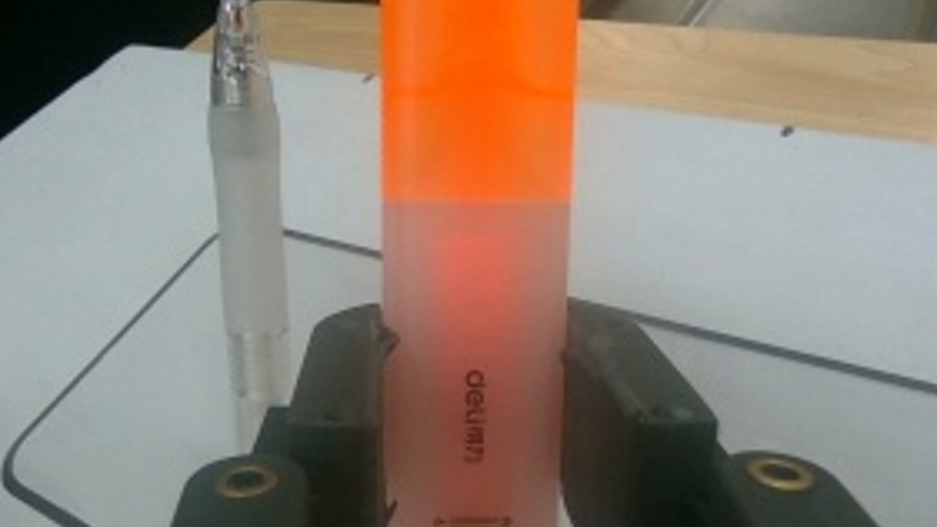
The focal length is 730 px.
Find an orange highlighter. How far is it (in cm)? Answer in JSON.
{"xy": [475, 28], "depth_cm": 7.8}
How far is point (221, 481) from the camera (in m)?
0.072
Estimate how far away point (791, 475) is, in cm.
7.3
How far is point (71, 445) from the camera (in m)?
0.253
